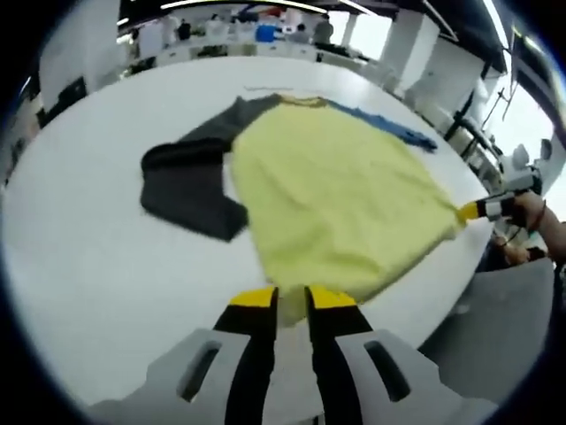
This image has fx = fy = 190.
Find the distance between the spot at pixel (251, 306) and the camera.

0.087 metres

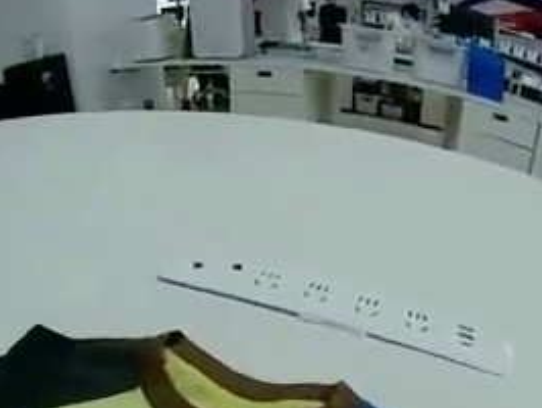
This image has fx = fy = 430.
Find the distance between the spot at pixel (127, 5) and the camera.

2.696 metres

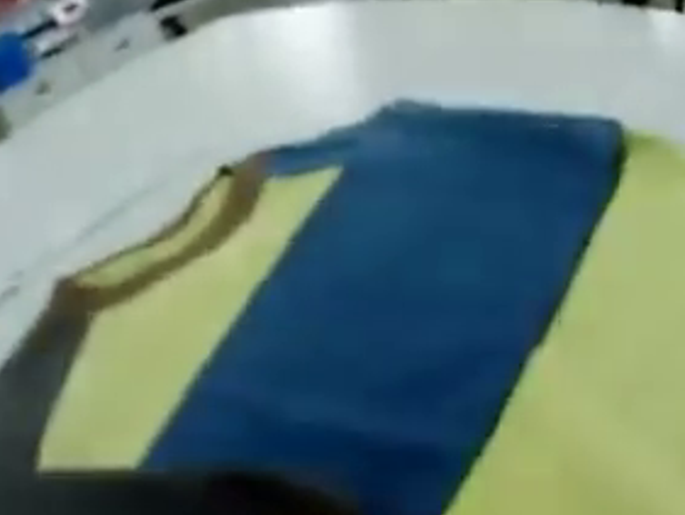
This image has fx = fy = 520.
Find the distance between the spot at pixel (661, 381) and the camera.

0.126 metres

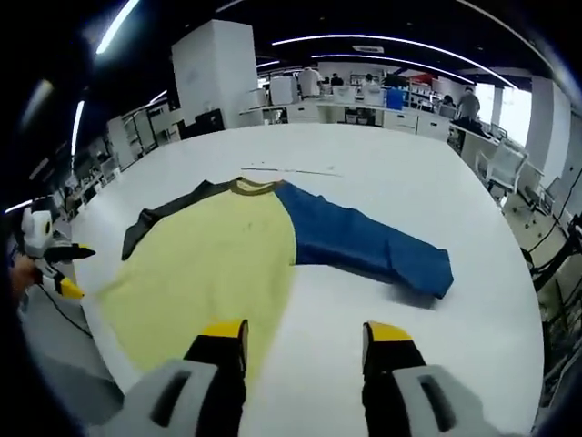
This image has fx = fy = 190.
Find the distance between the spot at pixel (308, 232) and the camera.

0.284 metres

